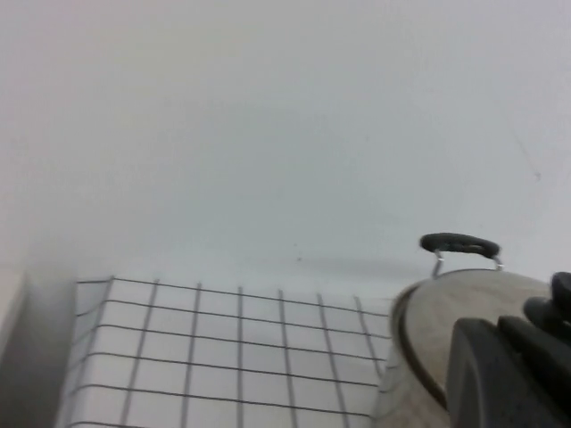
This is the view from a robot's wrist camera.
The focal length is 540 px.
- At what distance from the camera does point (533, 379) appear? I need it in centimetres.
- Depth: 8.6 centimetres.
- So how far away from us is point (263, 290) in this picture? I need it in centimetres.
- Looks like 66.3 centimetres.
- At what distance from the camera does point (543, 405) appear? I need it in centimetres.
- Point (543, 405) sits about 7.8 centimetres away.
- depth of point (161, 254)
I need it in centimetres.
- The depth is 61.6 centimetres.
- For this image, is the lid located at (455, 303) less than 20 centimetres away from the camera? (yes/no)
- no
- Of point (215, 305) and point (163, 69), which has the smaller depth?
- I'd say point (163, 69).
- Checking: how far is point (85, 76) from my camera right now? I need it in centimetres.
- Its depth is about 50.2 centimetres.
